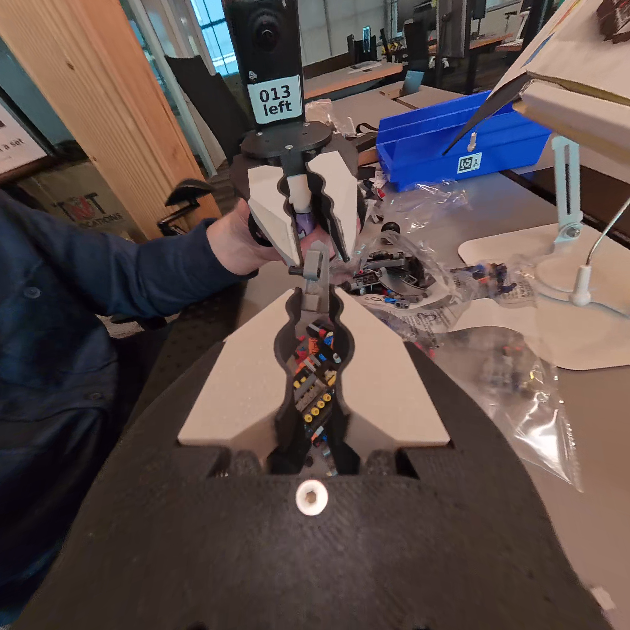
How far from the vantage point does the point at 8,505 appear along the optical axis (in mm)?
252

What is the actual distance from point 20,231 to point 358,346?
43.2 cm

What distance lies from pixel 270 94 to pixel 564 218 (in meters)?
0.366

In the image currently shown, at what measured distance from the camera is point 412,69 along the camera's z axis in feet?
12.245

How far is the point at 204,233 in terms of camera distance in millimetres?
345

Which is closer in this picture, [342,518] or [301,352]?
[342,518]

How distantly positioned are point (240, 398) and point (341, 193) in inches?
5.35

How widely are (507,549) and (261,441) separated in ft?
0.170

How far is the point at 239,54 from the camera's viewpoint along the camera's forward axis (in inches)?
6.92

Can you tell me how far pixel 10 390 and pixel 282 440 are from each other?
0.386 meters

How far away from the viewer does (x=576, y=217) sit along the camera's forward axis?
321 millimetres

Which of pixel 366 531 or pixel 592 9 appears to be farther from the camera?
pixel 592 9

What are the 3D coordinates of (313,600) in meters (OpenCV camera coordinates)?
(0.000, 0.041, 0.038)

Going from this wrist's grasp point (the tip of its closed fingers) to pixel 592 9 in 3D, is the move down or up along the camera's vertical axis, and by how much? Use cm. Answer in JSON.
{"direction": "up", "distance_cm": 24.3}

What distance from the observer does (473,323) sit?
239mm

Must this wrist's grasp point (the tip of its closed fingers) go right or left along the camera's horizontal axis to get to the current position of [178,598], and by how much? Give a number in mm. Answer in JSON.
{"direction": "left", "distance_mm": 20}

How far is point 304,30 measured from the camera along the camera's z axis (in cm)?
499.8

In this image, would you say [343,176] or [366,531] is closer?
[366,531]

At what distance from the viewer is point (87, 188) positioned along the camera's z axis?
2.280m

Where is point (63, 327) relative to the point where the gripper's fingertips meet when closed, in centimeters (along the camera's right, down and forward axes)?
(-32.1, 3.1, 18.4)

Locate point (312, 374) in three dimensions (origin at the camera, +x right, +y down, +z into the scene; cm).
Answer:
(-0.3, 5.8, 25.9)

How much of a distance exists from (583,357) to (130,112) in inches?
33.82

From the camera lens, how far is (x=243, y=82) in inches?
7.57

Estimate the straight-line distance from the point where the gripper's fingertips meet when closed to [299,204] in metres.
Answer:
0.102

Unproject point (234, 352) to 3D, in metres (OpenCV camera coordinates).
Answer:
(-0.027, 0.013, 0.089)

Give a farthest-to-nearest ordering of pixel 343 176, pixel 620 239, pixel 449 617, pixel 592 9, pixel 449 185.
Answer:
pixel 449 185 > pixel 620 239 > pixel 592 9 > pixel 343 176 > pixel 449 617

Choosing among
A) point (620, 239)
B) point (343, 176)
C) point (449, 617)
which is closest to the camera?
point (449, 617)
